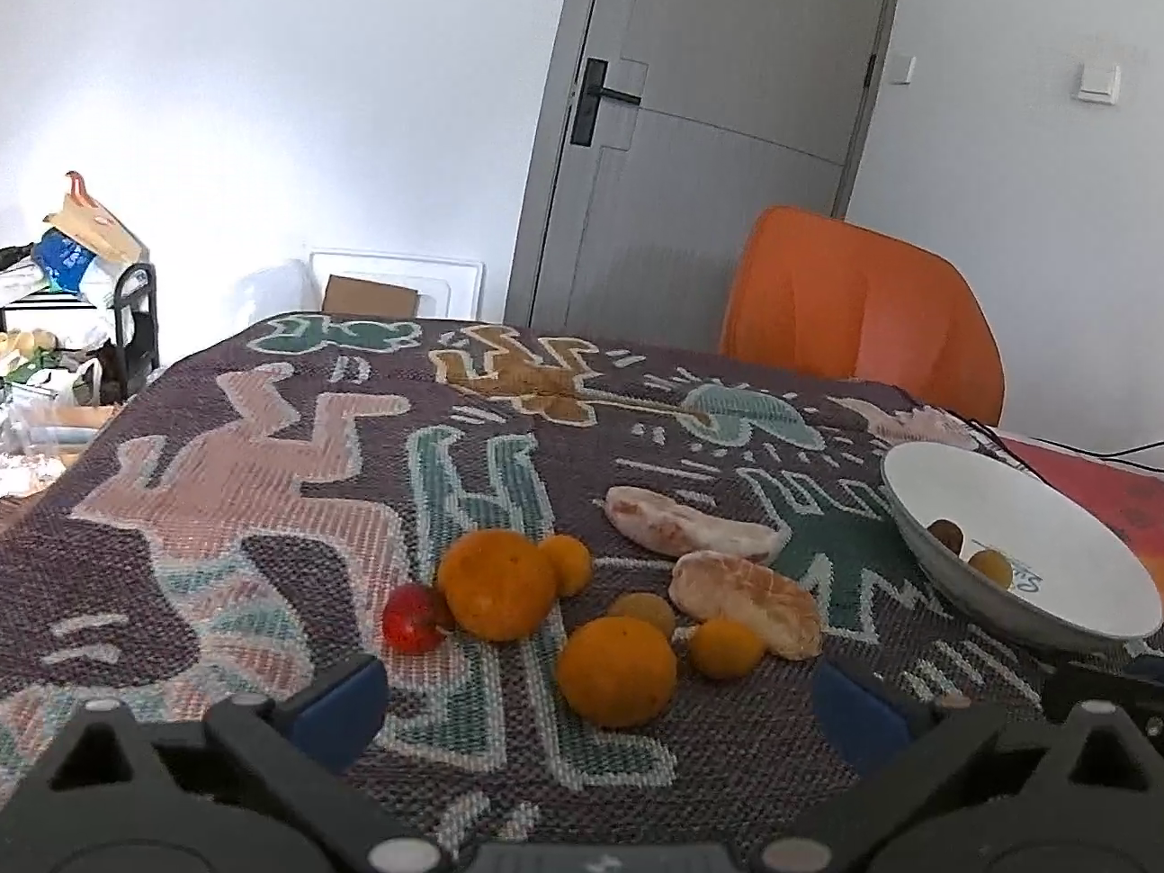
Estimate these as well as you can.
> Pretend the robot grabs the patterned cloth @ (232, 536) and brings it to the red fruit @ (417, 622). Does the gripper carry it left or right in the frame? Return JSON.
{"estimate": "right"}
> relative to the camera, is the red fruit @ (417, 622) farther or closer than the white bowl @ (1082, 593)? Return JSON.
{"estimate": "closer"}
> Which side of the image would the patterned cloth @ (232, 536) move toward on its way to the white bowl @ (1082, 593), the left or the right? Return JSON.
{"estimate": "right"}
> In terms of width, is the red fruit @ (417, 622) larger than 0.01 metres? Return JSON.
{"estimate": true}
